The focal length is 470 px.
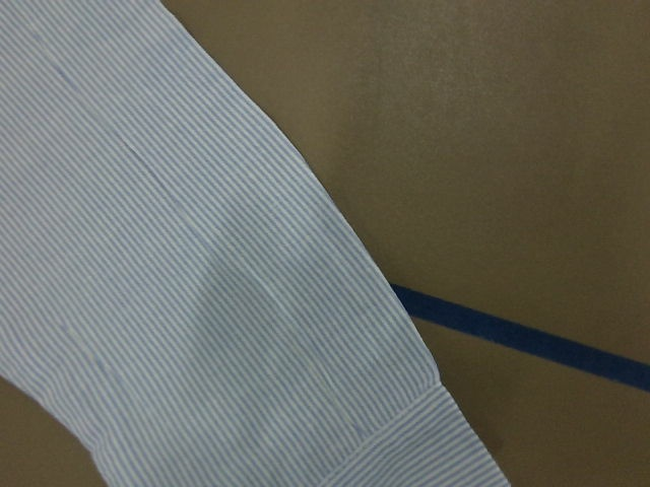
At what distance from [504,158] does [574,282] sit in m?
0.06

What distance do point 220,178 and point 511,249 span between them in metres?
0.12

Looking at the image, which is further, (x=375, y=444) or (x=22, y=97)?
(x=22, y=97)

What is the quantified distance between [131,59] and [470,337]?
0.18 meters

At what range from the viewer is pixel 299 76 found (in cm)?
19.5

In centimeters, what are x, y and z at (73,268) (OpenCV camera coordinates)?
(-10.3, 1.1, 19.2)

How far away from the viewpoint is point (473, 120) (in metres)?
0.19

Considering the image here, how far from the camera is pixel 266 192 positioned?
0.19 meters

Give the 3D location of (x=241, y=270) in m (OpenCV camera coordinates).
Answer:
(-0.034, 0.011, 0.188)

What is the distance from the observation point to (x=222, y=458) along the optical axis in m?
0.18

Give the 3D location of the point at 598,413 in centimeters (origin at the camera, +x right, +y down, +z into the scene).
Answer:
(10.5, 6.6, 18.1)

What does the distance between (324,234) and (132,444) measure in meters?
0.11

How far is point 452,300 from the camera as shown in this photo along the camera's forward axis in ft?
0.61

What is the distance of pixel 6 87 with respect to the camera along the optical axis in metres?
0.20

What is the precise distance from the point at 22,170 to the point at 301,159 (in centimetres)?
11.7

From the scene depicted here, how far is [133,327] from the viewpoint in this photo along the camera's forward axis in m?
0.19

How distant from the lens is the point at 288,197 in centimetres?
18.9

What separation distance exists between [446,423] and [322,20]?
168mm

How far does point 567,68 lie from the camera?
19.0 cm
